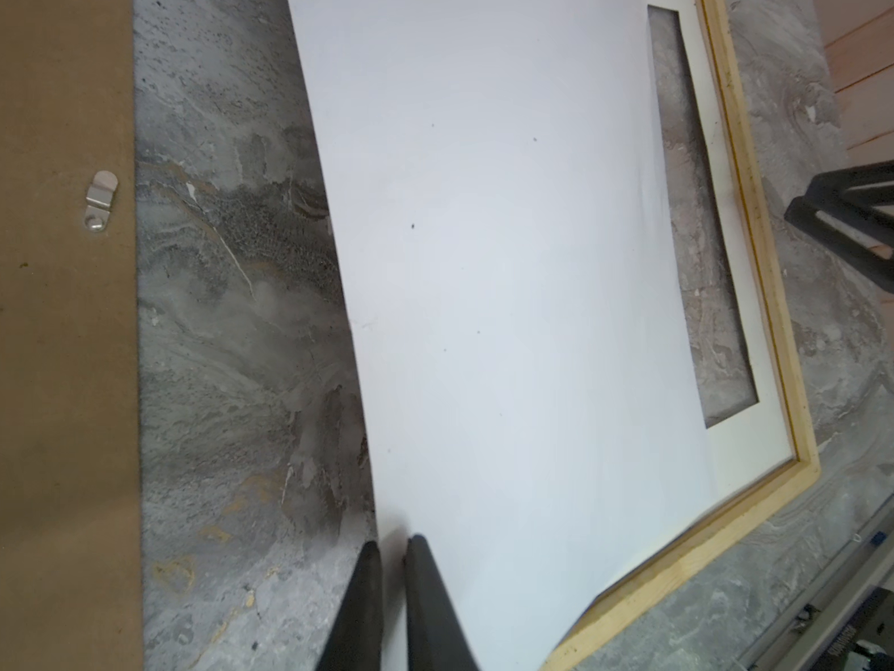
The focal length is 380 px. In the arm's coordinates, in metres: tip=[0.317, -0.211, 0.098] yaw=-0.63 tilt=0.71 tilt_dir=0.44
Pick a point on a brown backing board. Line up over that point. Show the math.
Brown backing board: at (2, 473)
Where the gripper would land: (316, 489)
Error right in the image ~ -0.109 m
Error up in the image ~ 0.013 m
Image right, in the arm's axes = (cos(yaw), sin(yaw)) = (cos(-0.63), sin(-0.63)) = (0.808, -0.589)
Image up, in the arm's axes = (-sin(yaw), cos(yaw)) = (0.589, 0.808)
Move = error right * image right + error up * image up = -0.109 * (0.808, -0.589) + 0.013 * (0.589, 0.808) = (-0.080, 0.075) m
Goal = tip + move = (0.317, -0.211) + (-0.080, 0.075) = (0.237, -0.136) m
Length of the move = sqrt((-0.080)**2 + 0.075**2) = 0.110 m
Lined up before the move (within 0.02 m)? 0.110 >= 0.02, so no
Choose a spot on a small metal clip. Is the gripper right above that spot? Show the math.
Small metal clip: at (104, 184)
Where the gripper would land: (316, 489)
Error right in the image ~ -0.087 m
Error up in the image ~ 0.115 m
Image right, in the arm's axes = (cos(yaw), sin(yaw)) = (cos(-0.63), sin(-0.63)) = (0.808, -0.589)
Image up, in the arm's axes = (-sin(yaw), cos(yaw)) = (0.589, 0.808)
Move = error right * image right + error up * image up = -0.087 * (0.808, -0.589) + 0.115 * (0.589, 0.808) = (-0.003, 0.144) m
Goal = tip + move = (0.317, -0.211) + (-0.003, 0.144) = (0.314, -0.067) m
Length of the move = sqrt((-0.003)**2 + 0.144**2) = 0.144 m
Lined up (within 0.02 m)? 0.144 >= 0.02, so no
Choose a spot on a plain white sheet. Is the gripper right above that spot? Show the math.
Plain white sheet: at (486, 104)
Where the gripper would land: (316, 489)
Error right in the image ~ 0.047 m
Error up in the image ~ 0.142 m
Image right, in the arm's axes = (cos(yaw), sin(yaw)) = (cos(-0.63), sin(-0.63)) = (0.808, -0.589)
Image up, in the arm's axes = (-sin(yaw), cos(yaw)) = (0.589, 0.808)
Move = error right * image right + error up * image up = 0.047 * (0.808, -0.589) + 0.142 * (0.589, 0.808) = (0.122, 0.087) m
Goal = tip + move = (0.317, -0.211) + (0.122, 0.087) = (0.439, -0.124) m
Length of the move = sqrt(0.122**2 + 0.087**2) = 0.150 m
Lined up (within 0.02 m)? 0.150 >= 0.02, so no
